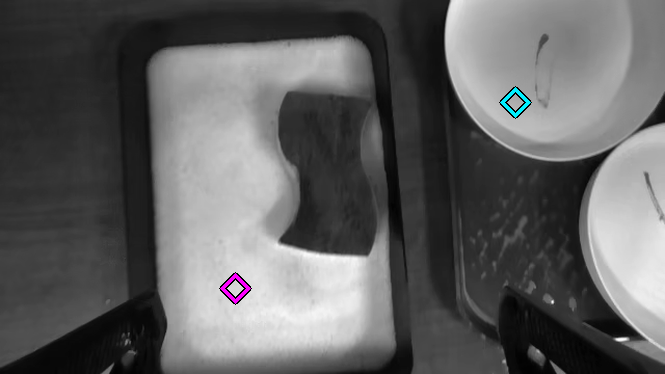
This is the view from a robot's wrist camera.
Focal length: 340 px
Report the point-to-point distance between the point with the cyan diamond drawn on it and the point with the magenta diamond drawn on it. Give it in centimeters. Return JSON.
{"result_cm": 27.6}
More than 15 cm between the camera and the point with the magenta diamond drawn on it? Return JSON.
{"result": true}
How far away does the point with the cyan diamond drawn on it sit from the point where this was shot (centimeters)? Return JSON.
{"result_cm": 28.7}
